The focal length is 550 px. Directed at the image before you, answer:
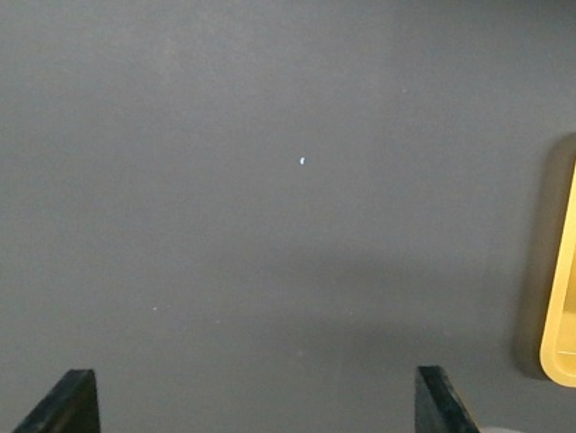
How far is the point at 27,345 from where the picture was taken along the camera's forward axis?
0.59 meters

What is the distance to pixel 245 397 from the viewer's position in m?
0.60

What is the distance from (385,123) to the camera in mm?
544

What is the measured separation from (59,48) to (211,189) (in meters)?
0.20

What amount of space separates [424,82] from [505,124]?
3.62 inches

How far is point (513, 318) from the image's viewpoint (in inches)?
22.75

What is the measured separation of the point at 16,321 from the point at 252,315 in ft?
0.83

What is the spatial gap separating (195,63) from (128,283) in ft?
0.78

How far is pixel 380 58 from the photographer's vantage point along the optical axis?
1.747 feet

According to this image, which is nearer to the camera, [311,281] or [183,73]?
[183,73]

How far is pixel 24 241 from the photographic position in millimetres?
571

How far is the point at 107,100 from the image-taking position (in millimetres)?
544

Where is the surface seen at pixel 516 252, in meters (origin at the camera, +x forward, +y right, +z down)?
(0.565, 0.238, 0.037)

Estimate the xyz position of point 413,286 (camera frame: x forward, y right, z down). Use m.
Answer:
(0.574, 0.132, 0.073)

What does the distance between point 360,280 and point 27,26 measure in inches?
16.64

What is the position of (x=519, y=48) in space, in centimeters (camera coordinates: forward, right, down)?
(52.8, 22.9, -16.6)

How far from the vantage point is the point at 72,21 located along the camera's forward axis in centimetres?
53.1

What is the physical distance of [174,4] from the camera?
52.6cm

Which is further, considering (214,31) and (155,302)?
(155,302)

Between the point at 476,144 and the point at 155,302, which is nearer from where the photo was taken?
the point at 476,144

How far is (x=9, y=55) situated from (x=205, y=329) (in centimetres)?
34.3
